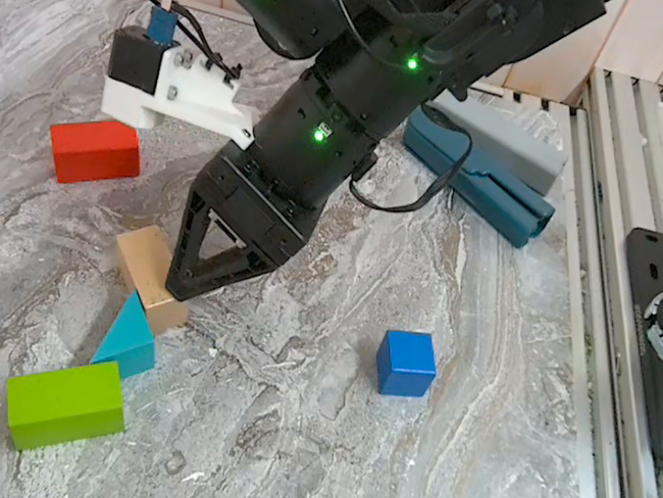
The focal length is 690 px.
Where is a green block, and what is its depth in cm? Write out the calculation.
Position in the image: (66, 404)
Edge pixels: (8, 415), (121, 396)
Size in the image = sqrt((121 - 8)**2 + (415 - 396)**2) = 115 px
Physical size ~ 5.9 cm
Distance = focal length * physical size / size in the image = 690 * 5.9 / 115 = 35.4 cm
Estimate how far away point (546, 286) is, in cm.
53.0
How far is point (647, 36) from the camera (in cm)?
68.1
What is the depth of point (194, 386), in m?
0.43
